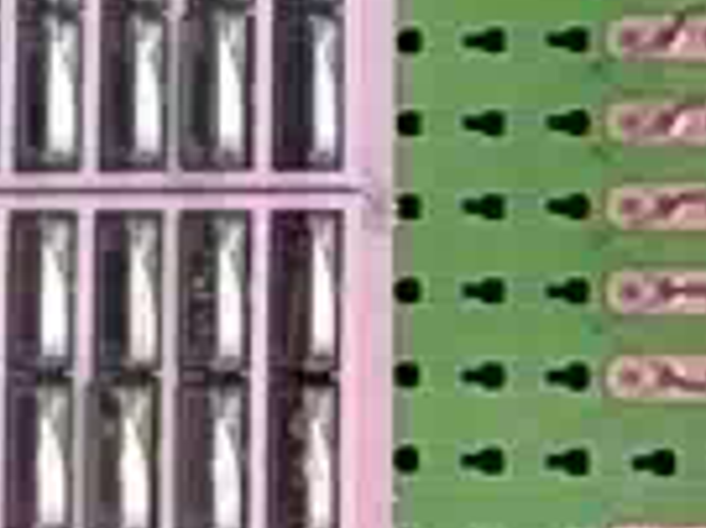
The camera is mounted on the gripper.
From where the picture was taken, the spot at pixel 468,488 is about 659 millimetres away.
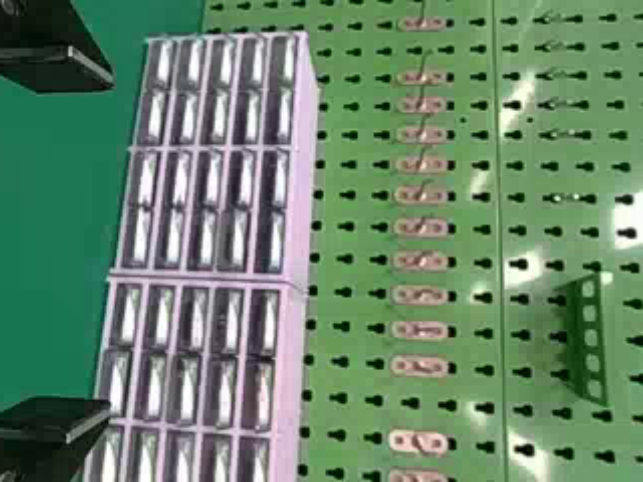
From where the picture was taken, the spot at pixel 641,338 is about 582 millimetres away.
